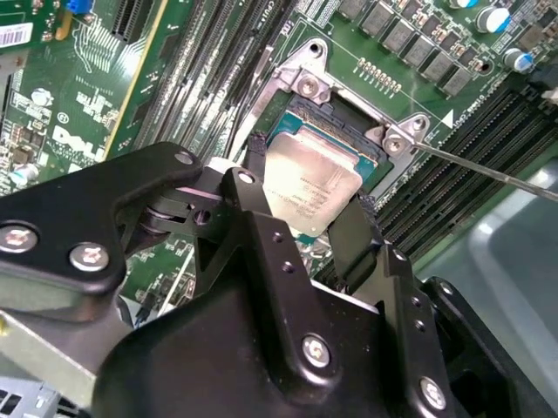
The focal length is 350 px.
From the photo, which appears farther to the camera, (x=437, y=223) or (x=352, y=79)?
(x=437, y=223)

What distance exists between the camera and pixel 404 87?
0.145 meters

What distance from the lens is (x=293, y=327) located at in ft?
0.208

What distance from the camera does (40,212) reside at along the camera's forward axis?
0.064m

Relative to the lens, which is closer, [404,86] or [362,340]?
[362,340]

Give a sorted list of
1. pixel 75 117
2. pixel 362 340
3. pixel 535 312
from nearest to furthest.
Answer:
pixel 362 340 < pixel 535 312 < pixel 75 117

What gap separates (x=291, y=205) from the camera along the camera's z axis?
0.496 feet

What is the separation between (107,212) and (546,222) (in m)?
0.174

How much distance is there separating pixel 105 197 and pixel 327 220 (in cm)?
10.1

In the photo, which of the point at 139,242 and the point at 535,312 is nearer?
the point at 139,242

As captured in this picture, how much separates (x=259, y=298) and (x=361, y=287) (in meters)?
0.058

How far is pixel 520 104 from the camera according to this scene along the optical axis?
5.59 inches

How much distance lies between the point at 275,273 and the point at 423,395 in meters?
0.036

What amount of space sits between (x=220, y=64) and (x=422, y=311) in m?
0.118

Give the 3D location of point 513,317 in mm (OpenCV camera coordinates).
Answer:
(98, 46, 142)

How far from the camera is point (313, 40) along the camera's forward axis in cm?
13.6

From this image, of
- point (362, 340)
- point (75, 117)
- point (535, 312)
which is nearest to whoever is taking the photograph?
point (362, 340)

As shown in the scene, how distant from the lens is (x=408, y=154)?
0.517 ft

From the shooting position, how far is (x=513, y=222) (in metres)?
0.166

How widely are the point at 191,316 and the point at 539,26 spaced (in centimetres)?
16.0

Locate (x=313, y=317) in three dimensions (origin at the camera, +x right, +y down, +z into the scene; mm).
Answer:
(7, 22, 69)

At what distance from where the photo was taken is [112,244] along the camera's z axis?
0.216ft

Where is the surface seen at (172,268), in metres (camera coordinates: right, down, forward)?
(-0.064, 0.037, 0.210)
